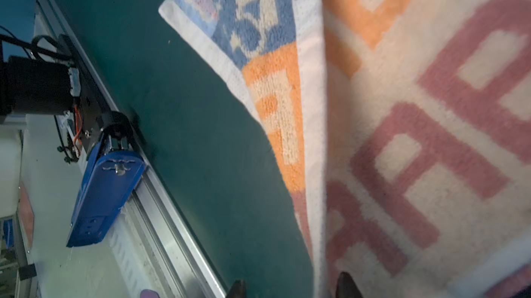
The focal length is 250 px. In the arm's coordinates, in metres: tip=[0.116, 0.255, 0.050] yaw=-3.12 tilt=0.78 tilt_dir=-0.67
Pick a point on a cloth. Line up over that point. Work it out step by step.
Cloth: pixel (432, 69)
Going straight down, the gripper lands at: (321, 258)
Offset right in the picture ≈ 0.047 m
Offset up in the picture ≈ 0.076 m
Picture right, in the arm's axes = (cos(yaw), sin(yaw)) = (cos(-3.12), sin(-3.12)) = (-1.000, -0.022)
Picture up, in the arm's axes = (-sin(yaw), cos(yaw)) = (0.022, -1.000)
Move = offset right * picture right + offset up * picture up = 0.047 * (-1.000, -0.022) + 0.076 * (0.022, -1.000) = (-0.045, -0.077) m
Goal = tip + move = (0.116, 0.255) + (-0.045, -0.077) = (0.071, 0.178) m
Length of the move = sqrt((-0.045)^2 + (-0.077)^2) = 0.089 m
Already lined up (within 0.02 m)? 0.089 >= 0.02, so no
